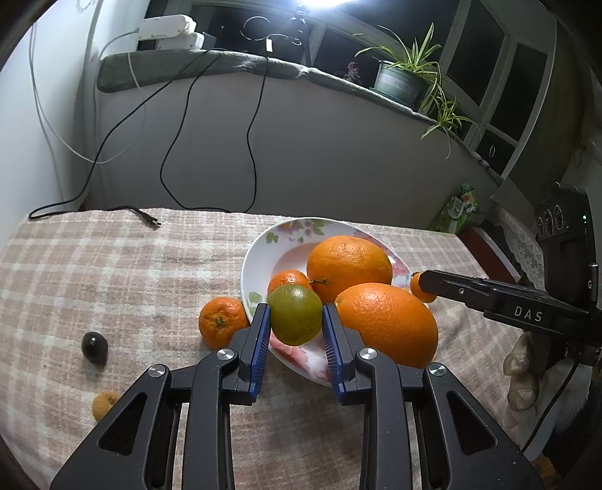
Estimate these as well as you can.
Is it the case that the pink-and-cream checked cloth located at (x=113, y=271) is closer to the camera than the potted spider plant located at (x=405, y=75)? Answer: yes
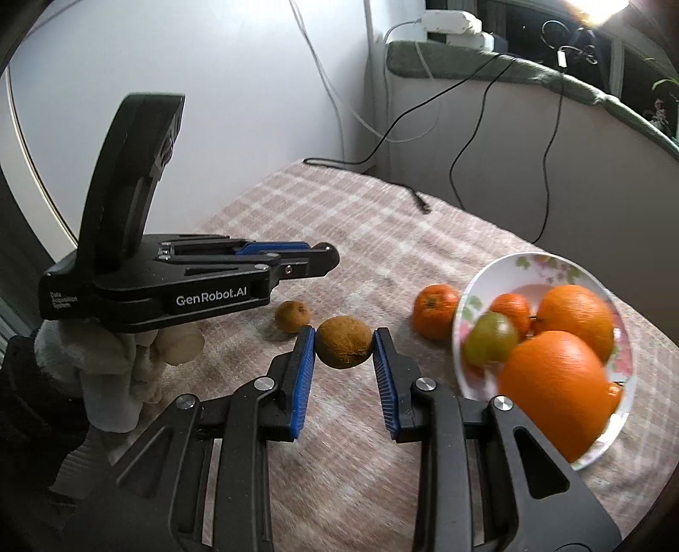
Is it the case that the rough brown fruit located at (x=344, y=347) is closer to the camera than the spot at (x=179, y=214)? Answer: yes
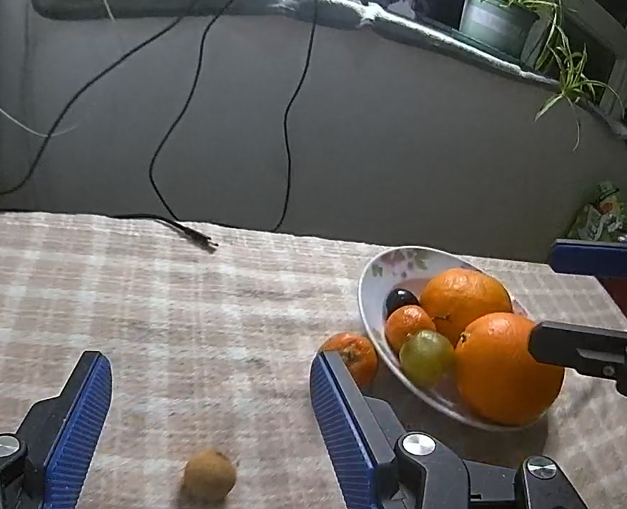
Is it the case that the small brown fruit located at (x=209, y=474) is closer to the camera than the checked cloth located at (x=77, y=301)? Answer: yes
